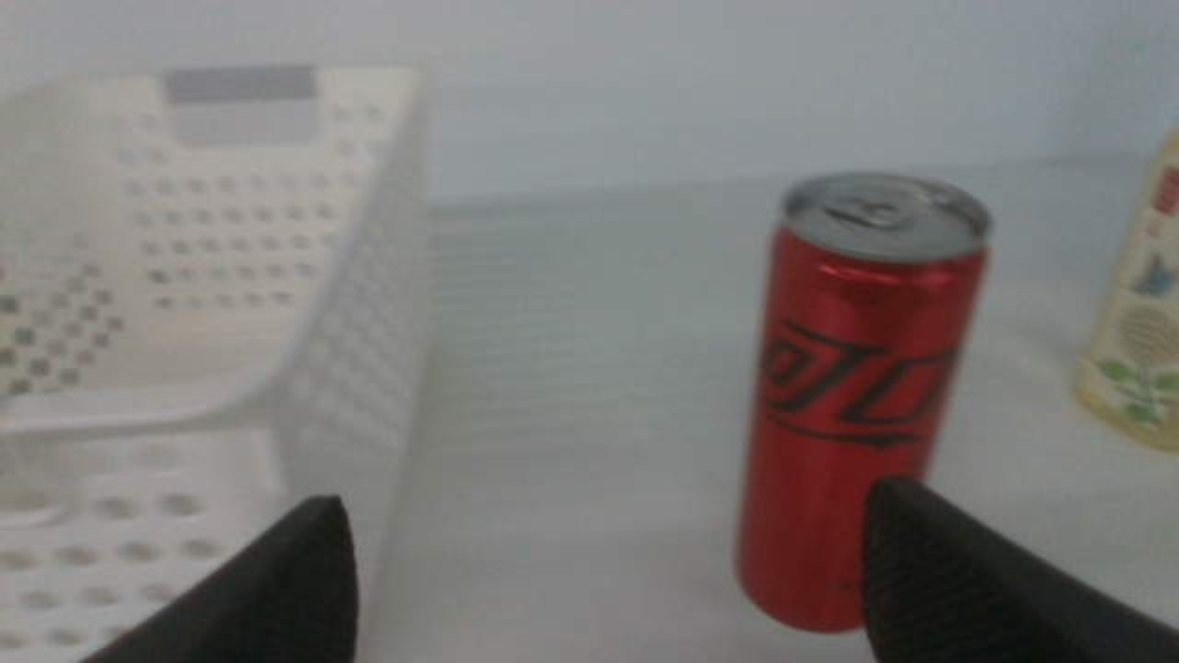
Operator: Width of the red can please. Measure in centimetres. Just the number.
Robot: 5.2
